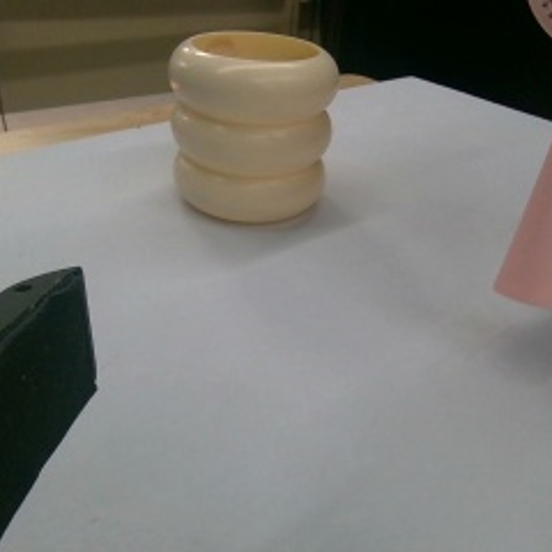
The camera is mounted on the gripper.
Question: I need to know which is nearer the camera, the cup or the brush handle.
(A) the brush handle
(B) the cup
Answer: A

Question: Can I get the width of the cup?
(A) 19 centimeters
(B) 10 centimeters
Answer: B

